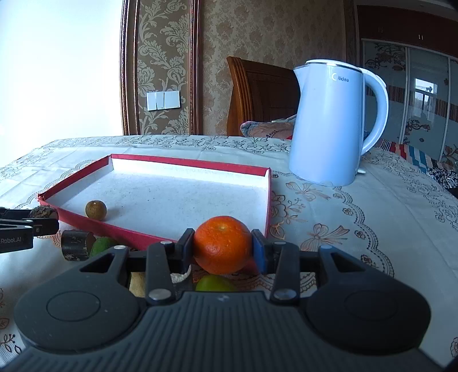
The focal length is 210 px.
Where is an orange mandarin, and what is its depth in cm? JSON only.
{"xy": [223, 243], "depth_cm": 11.8}
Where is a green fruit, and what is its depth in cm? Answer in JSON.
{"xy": [214, 283], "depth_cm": 14.7}
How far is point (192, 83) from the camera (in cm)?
103.6
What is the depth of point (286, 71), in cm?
143.7
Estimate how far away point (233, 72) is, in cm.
115.0
